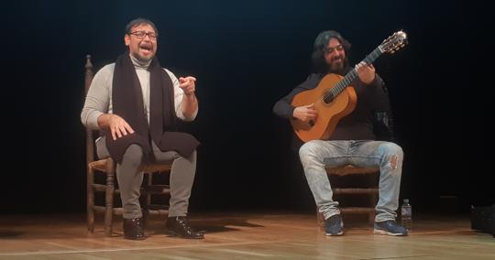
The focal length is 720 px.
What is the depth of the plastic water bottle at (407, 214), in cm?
346.7
